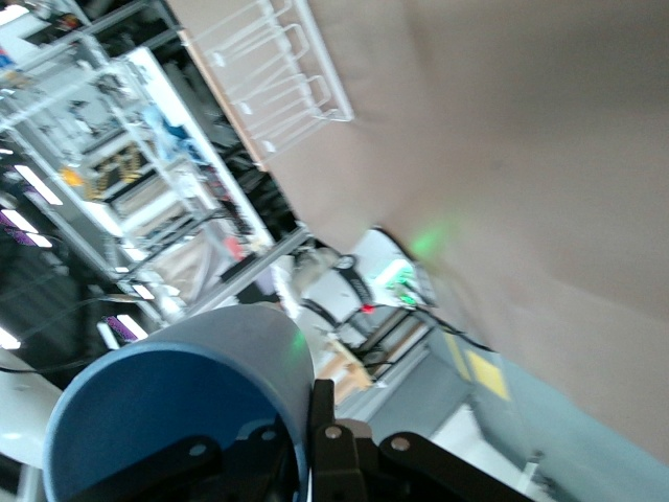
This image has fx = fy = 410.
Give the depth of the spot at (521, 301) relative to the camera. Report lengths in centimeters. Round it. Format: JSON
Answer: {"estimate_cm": 68}
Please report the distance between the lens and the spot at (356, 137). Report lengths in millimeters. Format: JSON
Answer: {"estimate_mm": 785}
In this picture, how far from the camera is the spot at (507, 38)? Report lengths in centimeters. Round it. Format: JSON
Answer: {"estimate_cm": 39}
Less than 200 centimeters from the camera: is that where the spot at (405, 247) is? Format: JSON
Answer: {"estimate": true}
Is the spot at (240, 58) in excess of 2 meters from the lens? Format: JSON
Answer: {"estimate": false}
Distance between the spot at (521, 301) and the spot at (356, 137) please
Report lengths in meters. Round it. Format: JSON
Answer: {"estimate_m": 0.42}
